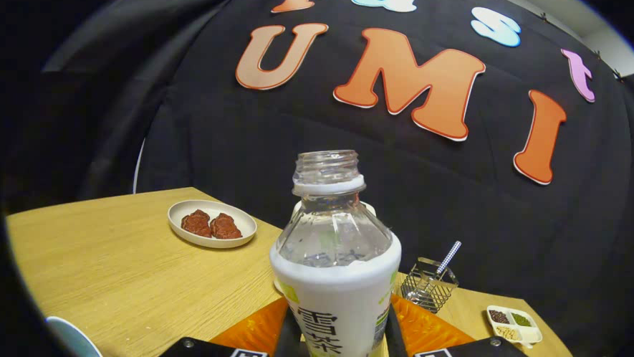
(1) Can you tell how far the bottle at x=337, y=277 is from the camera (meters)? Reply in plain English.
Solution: Close to 0.076 metres.
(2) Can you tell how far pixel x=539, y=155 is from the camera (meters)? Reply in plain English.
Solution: Close to 0.393 metres.
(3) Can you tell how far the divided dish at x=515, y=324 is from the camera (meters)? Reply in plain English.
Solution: Close to 0.245 metres.
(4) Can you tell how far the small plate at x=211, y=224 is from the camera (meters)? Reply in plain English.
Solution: Close to 0.462 metres.
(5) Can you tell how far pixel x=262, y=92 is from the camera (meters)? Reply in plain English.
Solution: Close to 0.648 metres.
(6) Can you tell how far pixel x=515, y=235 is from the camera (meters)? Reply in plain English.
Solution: Close to 0.416 metres.
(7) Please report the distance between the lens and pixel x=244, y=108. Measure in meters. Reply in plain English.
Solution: Its depth is about 0.671 metres.
